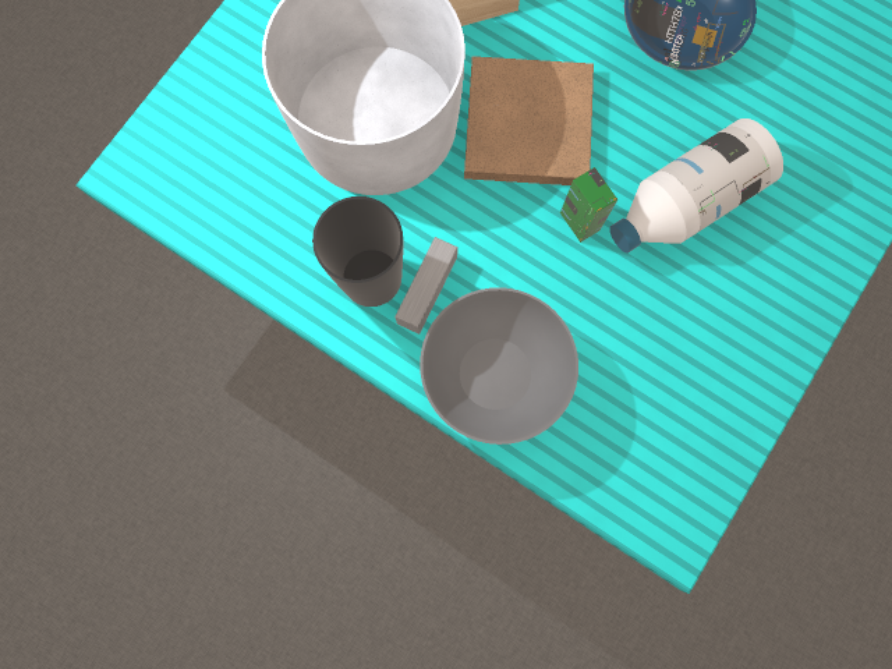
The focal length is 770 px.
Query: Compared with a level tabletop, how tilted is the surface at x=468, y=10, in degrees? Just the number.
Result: 90
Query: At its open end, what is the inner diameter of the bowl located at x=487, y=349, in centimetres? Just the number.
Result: 13
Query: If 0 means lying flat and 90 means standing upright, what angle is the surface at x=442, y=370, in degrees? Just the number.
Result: 51
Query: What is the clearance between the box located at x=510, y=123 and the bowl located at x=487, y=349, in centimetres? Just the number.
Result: 13
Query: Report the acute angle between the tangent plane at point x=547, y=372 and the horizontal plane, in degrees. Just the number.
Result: 49
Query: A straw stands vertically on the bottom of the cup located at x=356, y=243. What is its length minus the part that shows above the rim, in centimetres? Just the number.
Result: 11
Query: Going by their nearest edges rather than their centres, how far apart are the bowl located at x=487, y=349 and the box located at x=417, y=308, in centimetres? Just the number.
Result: 2
